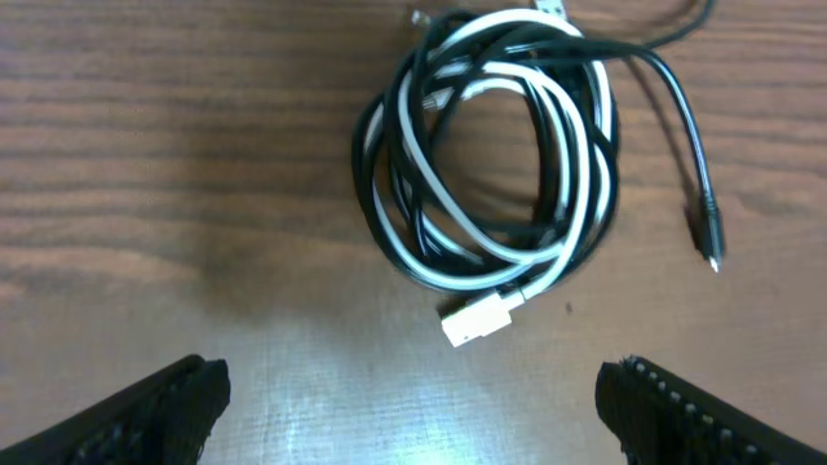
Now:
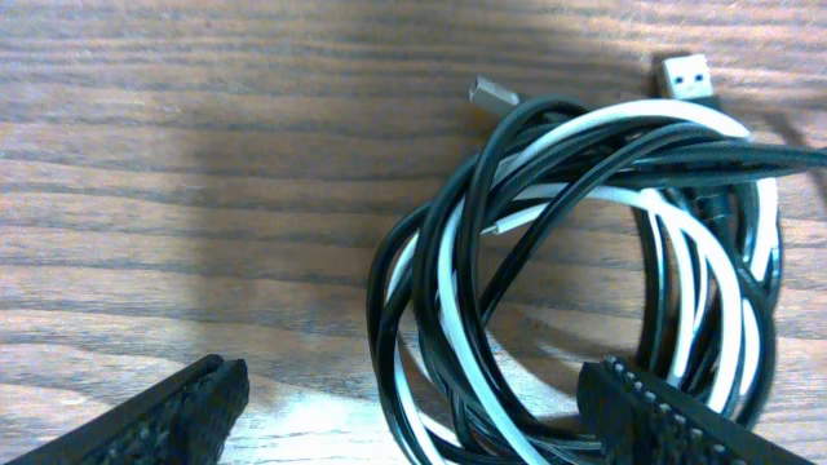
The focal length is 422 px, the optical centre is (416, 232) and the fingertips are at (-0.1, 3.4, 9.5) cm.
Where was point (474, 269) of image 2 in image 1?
[421, 115]
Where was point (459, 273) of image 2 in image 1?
[412, 115]
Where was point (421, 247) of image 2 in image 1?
[386, 107]
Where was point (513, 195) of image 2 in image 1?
[440, 70]
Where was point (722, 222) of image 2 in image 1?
[578, 96]
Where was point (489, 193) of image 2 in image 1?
[425, 68]
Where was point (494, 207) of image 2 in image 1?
[429, 78]
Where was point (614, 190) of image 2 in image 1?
[500, 64]
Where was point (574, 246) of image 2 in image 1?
[488, 130]
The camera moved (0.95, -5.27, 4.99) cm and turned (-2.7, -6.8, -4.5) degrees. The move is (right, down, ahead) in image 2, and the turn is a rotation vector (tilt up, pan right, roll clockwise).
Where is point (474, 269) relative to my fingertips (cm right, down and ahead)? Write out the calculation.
Same point in image 1: (421, 115)
Lens distortion: small
Without the rotation = (421, 115) rotated by (2.7, 6.8, 4.5) degrees = (482, 95)
Disparity in y = 95 - 269 = -174 px
Pixels from centre = 95 - 232 = -137 px
Depth = (focal length × move down - pixels from centre × move ahead) / disparity = (422 × (-5.27) - (-137) × 4.99) / (-174) = (-2223.94 - (-683.63)) / (-174) = -1540.31 / (-174) = 8.9 cm
Right of the camera = (x - centre x) × depth / focal length = (474 - 416) × 8.9 / 422 = 1.2 cm
Down from the camera = (y - centre y) × depth / focal length = (269 - 232) × 8.9 / 422 = 0.8 cm
From the fingertips = (right, down, depth) - fingertips = (1.2, 0.8, 8.9) - (-0.1, 3.4, 9.5) = (1.3, -2.6, -0.6) cm
Is that point where the fingertips would close? no
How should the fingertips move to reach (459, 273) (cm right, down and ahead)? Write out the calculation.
Same point in image 1: (412, 115)
Lens distortion: small
Without the rotation = (412, 115) rotated by (2.7, 6.8, 4.5) degrees = (473, 94)
Disparity in y = 94 - 273 = -179 px
Pixels from centre = 94 - 232 = -138 px
Depth = (focal length × move down - pixels from centre × move ahead) / disparity = (422 × (-5.27) - (-138) × 4.99) / (-179) = (-2223.94 - (-688.62)) / (-179) = -1535.32 / (-179) = 8.6 cm
Right of the camera = (x - centre x) × depth / focal length = (459 - 416) × 8.6 / 422 = 0.9 cm
Down from the camera = (y - centre y) × depth / focal length = (273 - 232) × 8.6 / 422 = 0.8 cm
From the fingertips = (right, down, depth) - fingertips = (0.9, 0.8, 8.6) - (-0.1, 3.4, 9.5) = (1.0, -2.6, -0.9) cm
Is that point where the fingertips would close? no
